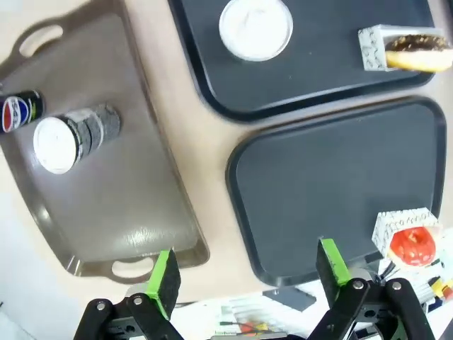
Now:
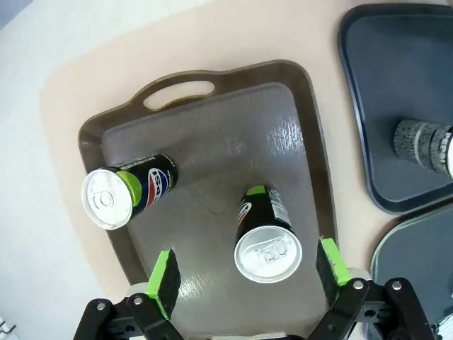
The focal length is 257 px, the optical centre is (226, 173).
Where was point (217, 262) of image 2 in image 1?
[84, 181]
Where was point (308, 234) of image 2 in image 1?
[153, 148]
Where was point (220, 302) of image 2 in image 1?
[97, 223]
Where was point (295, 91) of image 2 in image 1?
[123, 15]
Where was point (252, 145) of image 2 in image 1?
[93, 69]
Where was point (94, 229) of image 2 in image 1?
[5, 165]
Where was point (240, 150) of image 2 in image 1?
[84, 75]
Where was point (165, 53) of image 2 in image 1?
[37, 11]
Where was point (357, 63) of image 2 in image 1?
out of view
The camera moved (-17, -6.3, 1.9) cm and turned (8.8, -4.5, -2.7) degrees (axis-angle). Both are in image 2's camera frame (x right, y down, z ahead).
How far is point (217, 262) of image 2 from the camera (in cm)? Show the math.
Same point in image 1: (84, 181)
Lens distortion: too large to triangulate
Depth by eye ≈ 32.8 cm
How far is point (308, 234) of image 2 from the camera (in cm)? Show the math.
Same point in image 1: (153, 148)
Lens distortion: too large to triangulate
Depth by eye ≈ 30.4 cm
